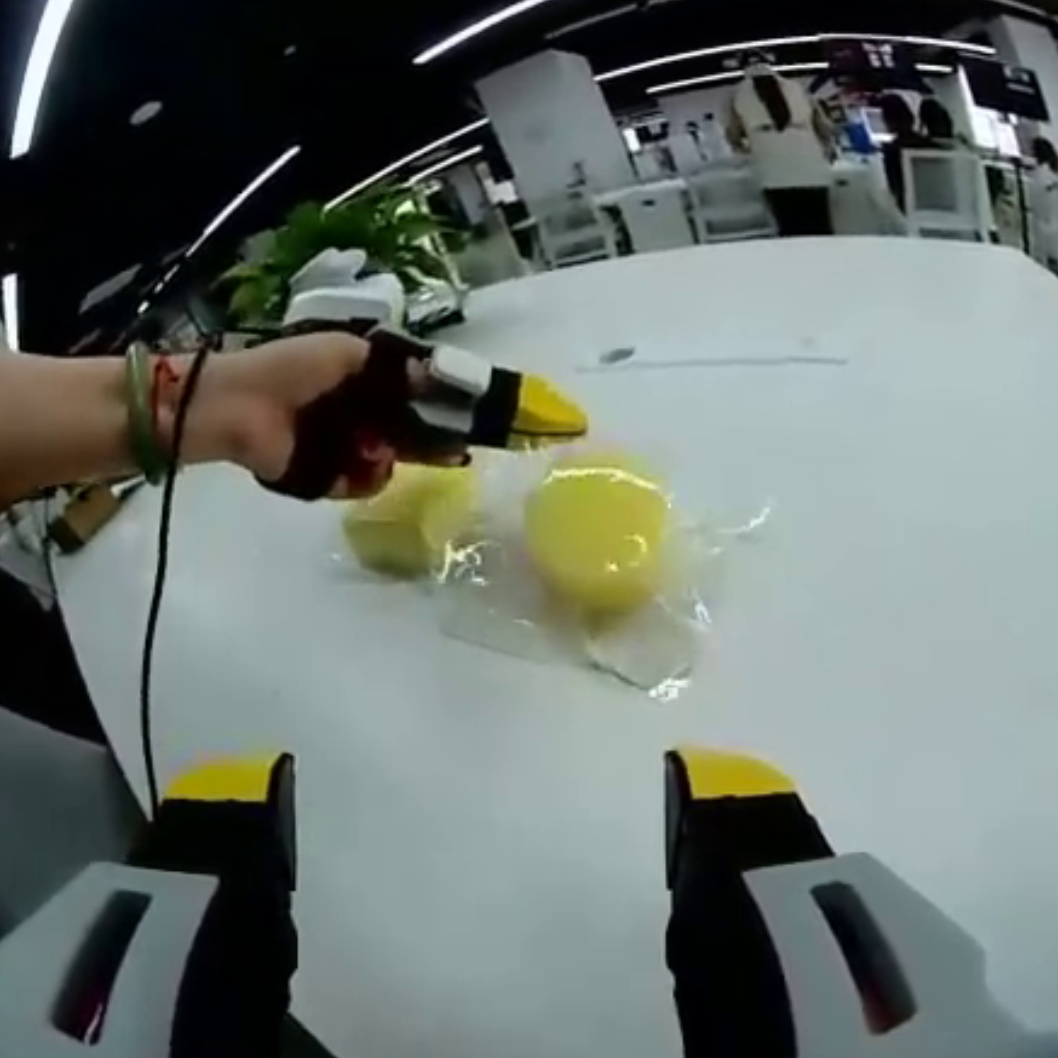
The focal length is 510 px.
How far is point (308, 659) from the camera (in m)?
0.332
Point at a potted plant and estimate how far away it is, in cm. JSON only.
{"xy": [386, 221], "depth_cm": 69.9}
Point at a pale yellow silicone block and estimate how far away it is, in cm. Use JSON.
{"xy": [596, 519], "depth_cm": 26.0}
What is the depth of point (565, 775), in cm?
20.1
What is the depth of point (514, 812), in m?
0.196
